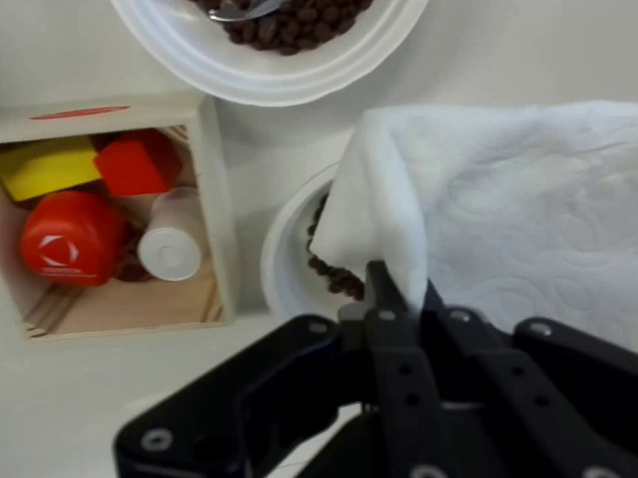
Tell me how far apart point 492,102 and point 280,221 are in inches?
5.87

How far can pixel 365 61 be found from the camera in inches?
9.20

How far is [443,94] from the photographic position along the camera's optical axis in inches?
11.69

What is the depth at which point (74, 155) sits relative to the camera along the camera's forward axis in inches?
10.58

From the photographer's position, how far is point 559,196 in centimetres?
17.4

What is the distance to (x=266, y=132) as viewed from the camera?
0.302 m

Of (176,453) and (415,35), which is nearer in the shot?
(176,453)

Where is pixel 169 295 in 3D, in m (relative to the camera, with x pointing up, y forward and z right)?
(-0.036, 0.313, -0.097)

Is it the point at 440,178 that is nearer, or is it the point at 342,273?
the point at 440,178

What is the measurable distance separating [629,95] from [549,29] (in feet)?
0.227

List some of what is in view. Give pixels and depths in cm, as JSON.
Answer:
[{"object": "tissue", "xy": [539, 212], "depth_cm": 17.5}, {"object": "wooden box", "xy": [218, 212], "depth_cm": 29.0}]

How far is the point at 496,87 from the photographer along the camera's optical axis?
0.296 meters

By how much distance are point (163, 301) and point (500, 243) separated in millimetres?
214

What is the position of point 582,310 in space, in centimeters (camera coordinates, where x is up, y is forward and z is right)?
(-2.7, 18.8, 10.0)

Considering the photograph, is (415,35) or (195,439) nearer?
(195,439)

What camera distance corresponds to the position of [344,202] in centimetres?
18.1

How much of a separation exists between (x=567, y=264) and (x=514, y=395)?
0.360ft

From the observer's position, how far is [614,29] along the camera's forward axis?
284 mm
